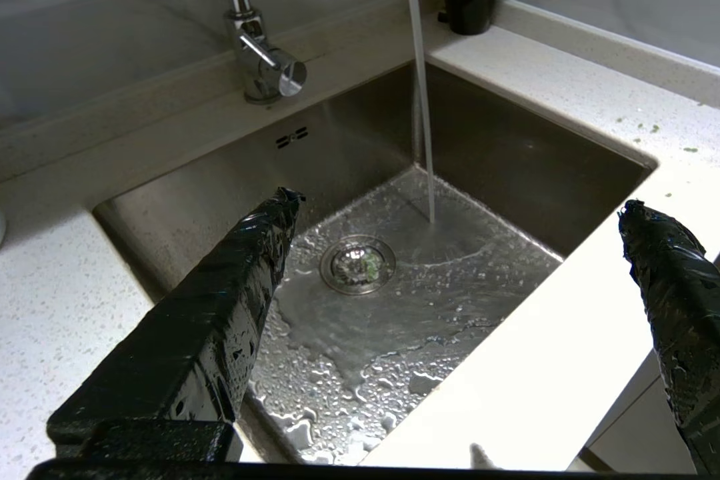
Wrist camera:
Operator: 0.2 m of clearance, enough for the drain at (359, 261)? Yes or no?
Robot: Yes.
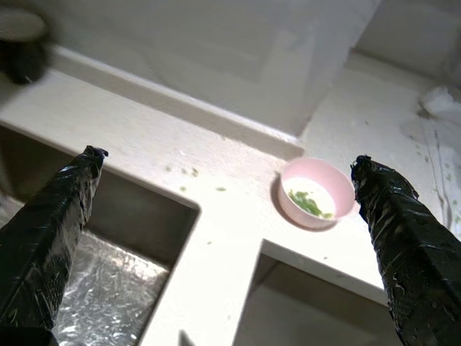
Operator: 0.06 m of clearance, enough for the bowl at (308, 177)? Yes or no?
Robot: No.
